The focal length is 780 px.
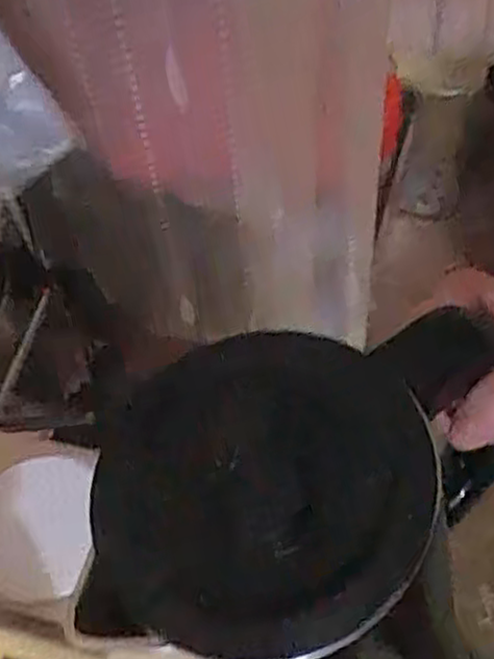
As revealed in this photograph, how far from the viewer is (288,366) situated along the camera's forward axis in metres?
0.31

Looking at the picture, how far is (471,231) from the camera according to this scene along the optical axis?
6.202 feet

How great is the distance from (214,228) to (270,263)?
0.18 meters

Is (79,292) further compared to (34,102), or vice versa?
(79,292)

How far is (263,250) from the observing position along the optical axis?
58.87 inches

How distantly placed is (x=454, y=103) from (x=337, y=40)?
1.123ft

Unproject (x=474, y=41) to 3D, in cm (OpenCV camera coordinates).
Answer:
(39.6, -49.9, 137.9)

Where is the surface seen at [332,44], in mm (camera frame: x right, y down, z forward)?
(135, -442, 1246)

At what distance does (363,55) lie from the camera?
51.90 inches

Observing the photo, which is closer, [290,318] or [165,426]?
[165,426]

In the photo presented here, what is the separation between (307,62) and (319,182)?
280 millimetres

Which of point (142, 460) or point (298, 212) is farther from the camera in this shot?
point (298, 212)

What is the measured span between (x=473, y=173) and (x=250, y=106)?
2.369 feet

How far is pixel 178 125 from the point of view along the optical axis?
1.16 meters

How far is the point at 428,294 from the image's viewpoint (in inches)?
71.21

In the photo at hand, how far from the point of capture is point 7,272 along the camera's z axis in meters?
1.16

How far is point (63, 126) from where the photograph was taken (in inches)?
41.51

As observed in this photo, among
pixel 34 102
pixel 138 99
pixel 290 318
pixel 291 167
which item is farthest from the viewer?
pixel 290 318

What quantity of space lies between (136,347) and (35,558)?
953 millimetres

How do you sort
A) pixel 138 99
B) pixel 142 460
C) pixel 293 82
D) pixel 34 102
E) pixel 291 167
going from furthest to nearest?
pixel 291 167 > pixel 293 82 > pixel 138 99 > pixel 34 102 > pixel 142 460

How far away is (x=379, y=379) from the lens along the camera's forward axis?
31.0cm

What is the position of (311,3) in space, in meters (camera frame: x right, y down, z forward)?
(0.093, -0.466, 1.153)

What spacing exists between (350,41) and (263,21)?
0.738 feet
